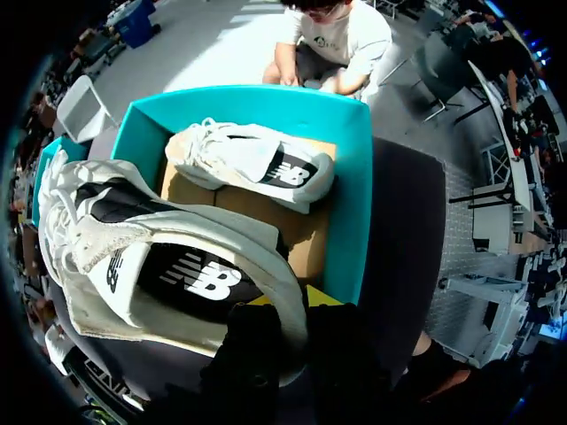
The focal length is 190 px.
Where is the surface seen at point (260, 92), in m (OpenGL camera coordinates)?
(-0.045, 0.162, -0.199)

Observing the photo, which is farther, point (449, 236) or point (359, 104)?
point (449, 236)

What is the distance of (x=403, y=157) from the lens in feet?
1.174

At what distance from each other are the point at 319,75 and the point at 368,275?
0.923 meters

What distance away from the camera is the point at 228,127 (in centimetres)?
21.9

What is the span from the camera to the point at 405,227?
13.81 inches

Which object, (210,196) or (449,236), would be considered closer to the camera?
(210,196)

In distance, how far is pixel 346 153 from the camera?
0.883 feet

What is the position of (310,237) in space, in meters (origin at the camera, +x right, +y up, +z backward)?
(0.025, -0.035, -0.326)

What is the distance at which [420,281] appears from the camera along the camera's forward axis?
351 millimetres

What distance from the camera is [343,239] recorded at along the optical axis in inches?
10.09

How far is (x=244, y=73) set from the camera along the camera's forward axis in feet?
3.602

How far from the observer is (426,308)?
35.2 cm

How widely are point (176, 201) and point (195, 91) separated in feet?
0.674

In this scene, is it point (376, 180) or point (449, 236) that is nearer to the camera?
point (376, 180)

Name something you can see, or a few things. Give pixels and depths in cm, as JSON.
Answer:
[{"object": "shoebox", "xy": [355, 177], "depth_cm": 23.3}]

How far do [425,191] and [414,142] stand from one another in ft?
4.028

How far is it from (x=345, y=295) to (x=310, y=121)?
0.843ft
